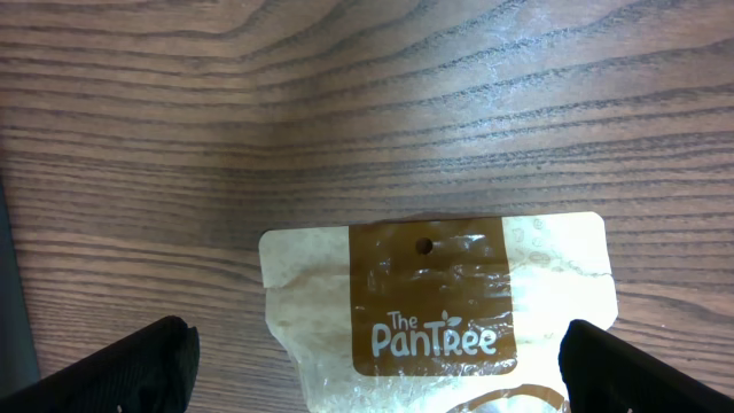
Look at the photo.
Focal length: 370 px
Question: Which way is the packet, left or right of the gripper jaws? Answer in JSON.
Answer: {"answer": "right"}

Question: How far does the camera sit from the packet in cm? Answer in JSON.
Answer: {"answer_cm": 16.1}

